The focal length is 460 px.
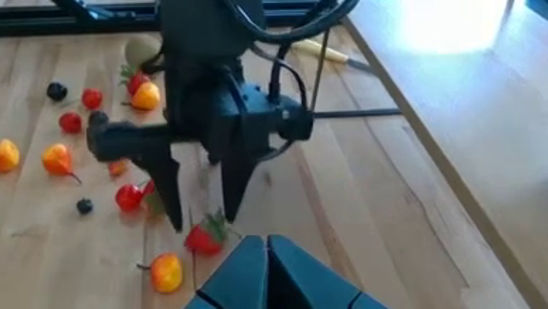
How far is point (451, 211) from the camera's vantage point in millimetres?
468

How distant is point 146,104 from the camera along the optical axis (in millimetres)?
557

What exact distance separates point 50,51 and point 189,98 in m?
0.436

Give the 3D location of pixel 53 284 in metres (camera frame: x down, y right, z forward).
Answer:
(0.107, -0.183, 0.359)

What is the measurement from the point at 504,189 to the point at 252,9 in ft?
0.589

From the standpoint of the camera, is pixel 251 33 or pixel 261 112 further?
pixel 261 112

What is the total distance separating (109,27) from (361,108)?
1.359 ft

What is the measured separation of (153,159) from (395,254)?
231mm

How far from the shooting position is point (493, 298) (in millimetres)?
392

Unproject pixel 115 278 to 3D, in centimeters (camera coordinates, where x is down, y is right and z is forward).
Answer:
(10.4, -13.3, 36.9)

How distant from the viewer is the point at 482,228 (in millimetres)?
262

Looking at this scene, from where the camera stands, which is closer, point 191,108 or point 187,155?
point 191,108

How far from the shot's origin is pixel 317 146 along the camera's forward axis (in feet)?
1.752

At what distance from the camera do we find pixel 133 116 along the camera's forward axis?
1.807ft

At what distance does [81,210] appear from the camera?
41.9cm

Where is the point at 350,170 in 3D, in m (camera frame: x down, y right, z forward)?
(0.018, 0.080, 0.505)

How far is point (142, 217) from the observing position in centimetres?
42.4

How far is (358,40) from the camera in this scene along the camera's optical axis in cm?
43.2

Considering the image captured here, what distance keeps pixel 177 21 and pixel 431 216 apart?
0.314 m

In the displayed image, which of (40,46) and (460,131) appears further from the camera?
(40,46)

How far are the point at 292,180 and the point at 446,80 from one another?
18.0cm

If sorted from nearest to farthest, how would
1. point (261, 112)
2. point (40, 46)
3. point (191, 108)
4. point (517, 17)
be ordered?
point (261, 112) < point (191, 108) < point (517, 17) < point (40, 46)

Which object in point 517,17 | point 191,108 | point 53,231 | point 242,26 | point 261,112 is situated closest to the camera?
point 242,26
